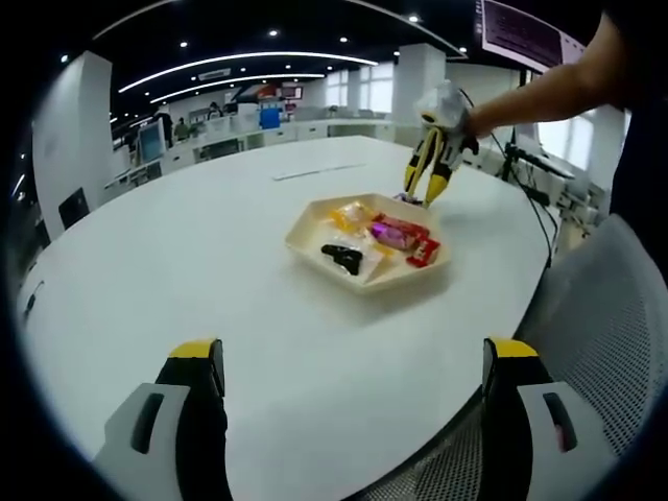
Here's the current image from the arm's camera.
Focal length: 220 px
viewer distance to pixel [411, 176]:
36 centimetres
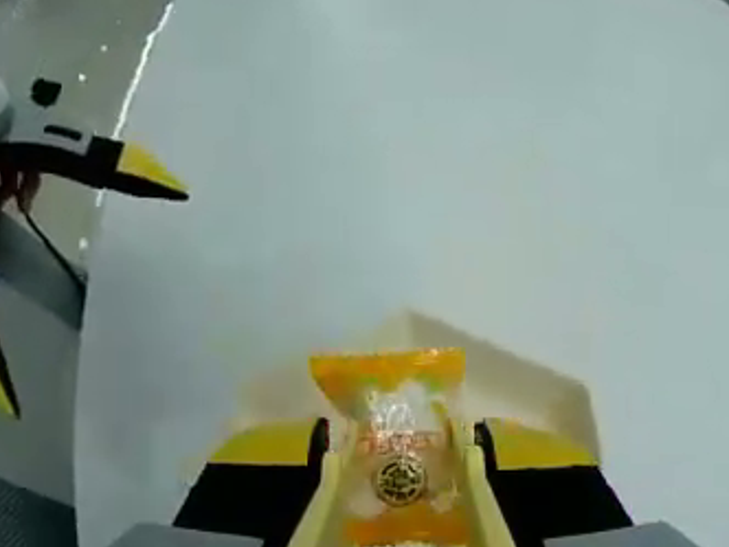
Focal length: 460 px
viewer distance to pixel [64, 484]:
25 centimetres
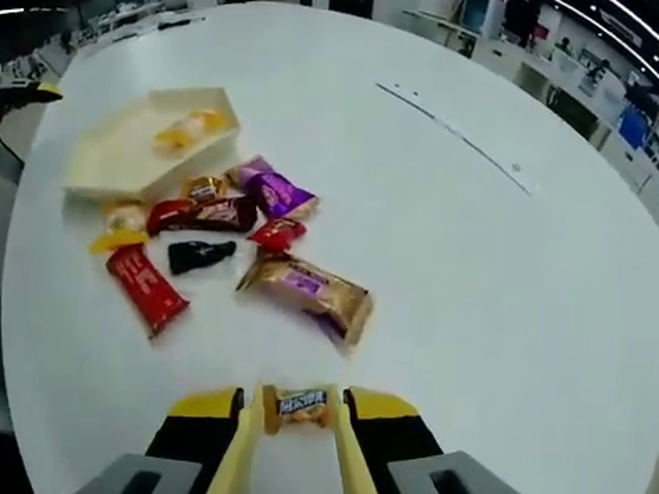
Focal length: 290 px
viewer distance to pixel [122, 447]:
11 centimetres
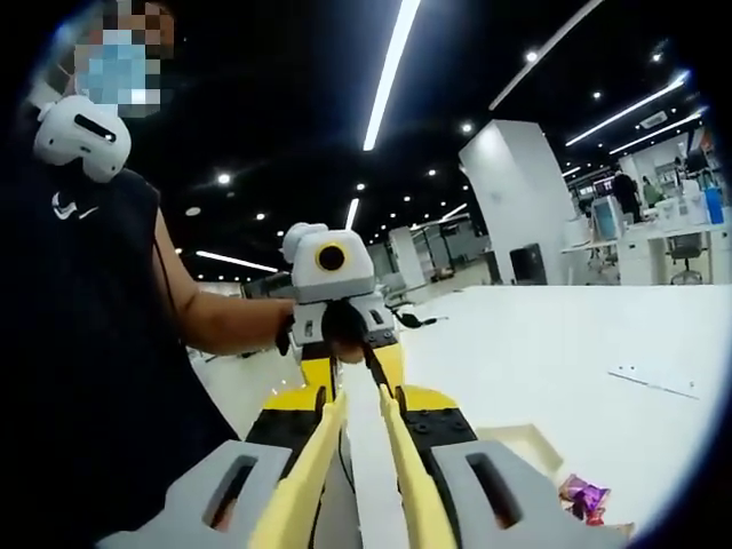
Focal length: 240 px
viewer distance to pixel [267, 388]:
319 centimetres
